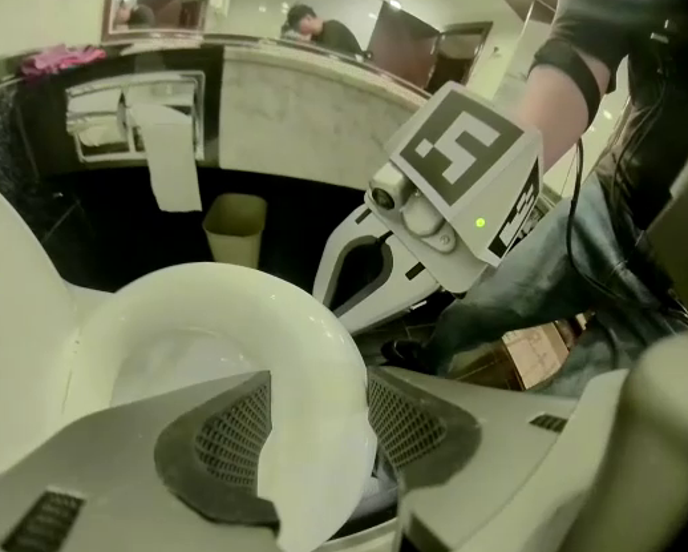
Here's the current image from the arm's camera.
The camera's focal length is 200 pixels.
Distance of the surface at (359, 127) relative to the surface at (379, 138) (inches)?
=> 2.1 inches
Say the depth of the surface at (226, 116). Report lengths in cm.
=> 26.4 centimeters
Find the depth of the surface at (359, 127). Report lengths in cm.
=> 34.6 centimeters
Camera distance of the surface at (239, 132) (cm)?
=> 29.6 centimeters
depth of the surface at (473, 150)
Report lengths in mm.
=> 81 millimeters
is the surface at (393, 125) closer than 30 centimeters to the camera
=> no
